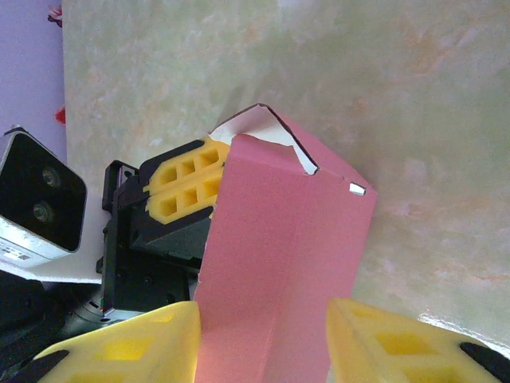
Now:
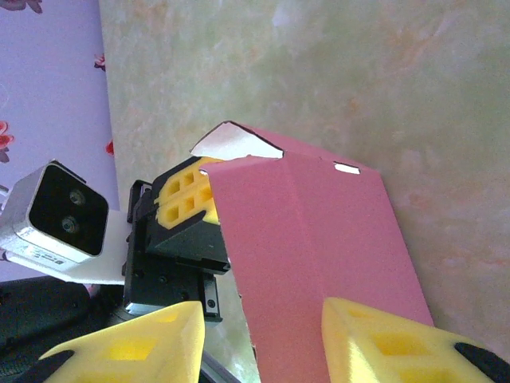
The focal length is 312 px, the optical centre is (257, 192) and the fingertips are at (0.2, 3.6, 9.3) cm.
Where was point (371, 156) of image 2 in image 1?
[372, 161]
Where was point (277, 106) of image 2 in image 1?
[273, 94]
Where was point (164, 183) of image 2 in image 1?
[156, 169]
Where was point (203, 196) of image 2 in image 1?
[208, 190]
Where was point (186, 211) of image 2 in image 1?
[186, 205]
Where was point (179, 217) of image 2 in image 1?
[178, 211]
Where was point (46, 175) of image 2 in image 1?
[14, 146]
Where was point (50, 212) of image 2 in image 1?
[18, 195]
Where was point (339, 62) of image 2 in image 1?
[350, 58]
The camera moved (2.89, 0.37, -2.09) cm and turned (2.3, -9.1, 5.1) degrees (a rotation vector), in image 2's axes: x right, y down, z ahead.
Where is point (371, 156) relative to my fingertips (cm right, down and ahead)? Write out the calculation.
In image 1: (372, 161)
Lens distortion: small
With the camera's turn undone = (372, 161) rotated by (-2.3, 9.1, -5.1) degrees = (429, 159)
Shift in x = 429 - 371 = 58 px
Pixels from centre = 429 - 257 = 172 px
Depth = (focal length * move right - pixels from centre * move ahead) / shift = (312 * 2.89 - 172 * (-2.09)) / 58 = (901.68 - (-359.48)) / 58 = 1261.16 / 58 = 21.7 cm
Right of the camera = (x - centre x) * depth / focal length = (371 - 257) * 21.7 / 312 = 7.9 cm
Down from the camera = (y - centre y) * depth / focal length = (156 - 192) * 21.7 / 312 = -2.5 cm
From the fingertips = (right, down, depth) - fingertips = (7.9, -2.5, 21.7) - (0.2, 3.6, 9.3) = (7.7, -6.1, 12.4) cm
Between the fingers? no
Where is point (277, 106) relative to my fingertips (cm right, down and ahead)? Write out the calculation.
In image 1: (273, 94)
Lens distortion: small
With the camera's turn undone = (273, 94) rotated by (-2.3, 9.1, -5.1) degrees = (315, 103)
Shift in x = 315 - 277 = 38 px
Pixels from centre = 315 - 257 = 58 px
Depth = (focal length * move right - pixels from centre * move ahead) / shift = (312 * 2.89 - 58 * (-2.09)) / 38 = (901.68 - (-121.22)) / 38 = 1022.9 / 38 = 26.9 cm
Right of the camera = (x - centre x) * depth / focal length = (277 - 257) * 26.9 / 312 = 1.7 cm
Down from the camera = (y - centre y) * depth / focal length = (106 - 192) * 26.9 / 312 = -7.4 cm
From the fingertips = (right, down, depth) - fingertips = (1.7, -7.4, 26.9) - (0.2, 3.6, 9.3) = (1.5, -11.0, 17.6) cm
Between the fingers? no
